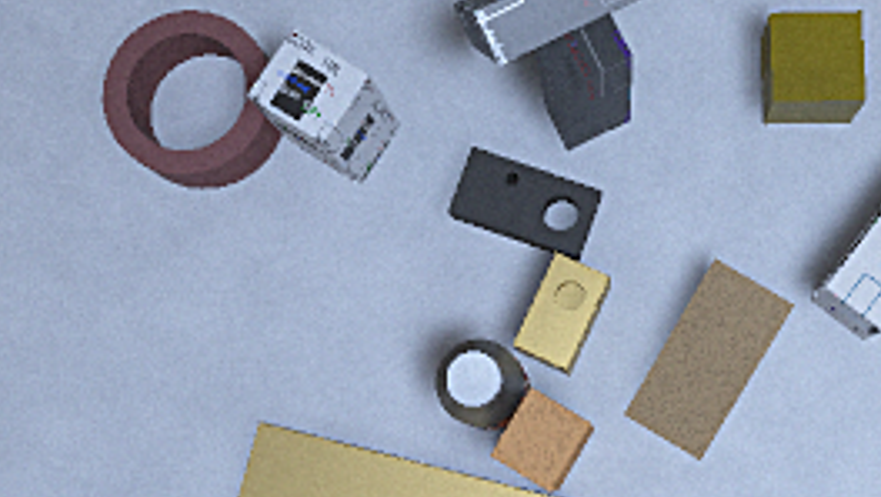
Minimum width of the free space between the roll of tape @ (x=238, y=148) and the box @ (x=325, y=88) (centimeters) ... 0.9
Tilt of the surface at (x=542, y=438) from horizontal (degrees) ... 0
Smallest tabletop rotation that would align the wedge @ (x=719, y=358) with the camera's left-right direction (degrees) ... 58
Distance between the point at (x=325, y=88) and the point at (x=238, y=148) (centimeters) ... 10.2
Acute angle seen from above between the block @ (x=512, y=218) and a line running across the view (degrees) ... 20
